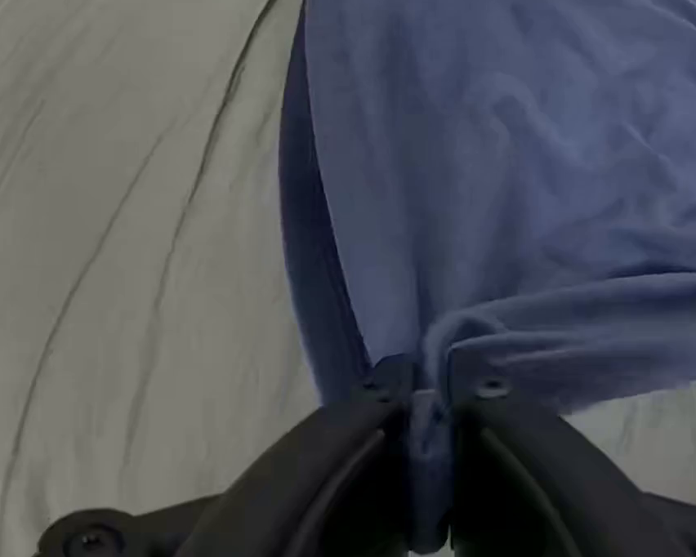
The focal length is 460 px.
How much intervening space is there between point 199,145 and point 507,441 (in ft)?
0.652

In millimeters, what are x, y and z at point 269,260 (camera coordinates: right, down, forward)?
(-35, -7, 210)

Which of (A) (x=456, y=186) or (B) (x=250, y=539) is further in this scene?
(A) (x=456, y=186)

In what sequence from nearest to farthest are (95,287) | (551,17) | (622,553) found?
1. (622,553)
2. (95,287)
3. (551,17)

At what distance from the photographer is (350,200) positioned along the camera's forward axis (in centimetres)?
19.8

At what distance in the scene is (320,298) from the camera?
200mm

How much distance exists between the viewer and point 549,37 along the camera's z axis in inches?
9.24

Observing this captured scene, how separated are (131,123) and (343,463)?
0.695ft

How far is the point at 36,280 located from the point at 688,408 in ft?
1.111

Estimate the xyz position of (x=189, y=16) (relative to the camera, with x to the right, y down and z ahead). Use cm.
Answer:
(-10.0, -14.7, 23.6)

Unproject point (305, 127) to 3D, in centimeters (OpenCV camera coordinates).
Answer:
(-2.2, -7.4, 22.2)

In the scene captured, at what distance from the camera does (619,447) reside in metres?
0.200

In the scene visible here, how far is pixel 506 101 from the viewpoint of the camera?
220 millimetres

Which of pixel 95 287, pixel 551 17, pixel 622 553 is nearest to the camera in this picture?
pixel 622 553

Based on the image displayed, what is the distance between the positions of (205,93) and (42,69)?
11.2 cm

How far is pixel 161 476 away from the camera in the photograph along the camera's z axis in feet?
0.614

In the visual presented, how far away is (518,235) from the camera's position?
0.663 feet

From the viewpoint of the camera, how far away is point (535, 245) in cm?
20.2

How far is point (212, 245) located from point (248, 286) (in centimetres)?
2.5

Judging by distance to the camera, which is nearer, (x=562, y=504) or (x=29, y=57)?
(x=562, y=504)

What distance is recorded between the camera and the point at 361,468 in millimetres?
77

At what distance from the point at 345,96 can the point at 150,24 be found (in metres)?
0.134

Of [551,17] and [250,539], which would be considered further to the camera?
[551,17]
